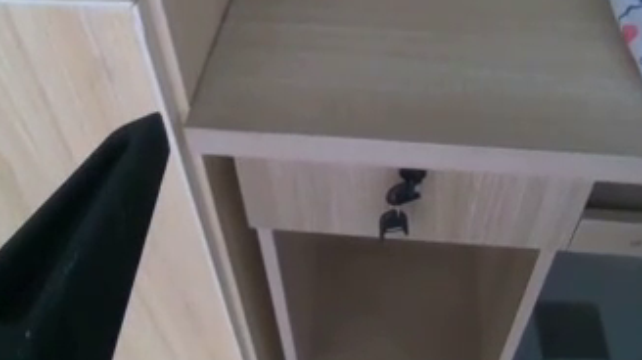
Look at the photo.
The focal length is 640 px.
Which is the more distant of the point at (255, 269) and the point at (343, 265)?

The point at (343, 265).

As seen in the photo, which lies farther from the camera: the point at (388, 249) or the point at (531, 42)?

The point at (388, 249).

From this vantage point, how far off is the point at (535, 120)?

46.7 cm.

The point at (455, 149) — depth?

45.5 cm.

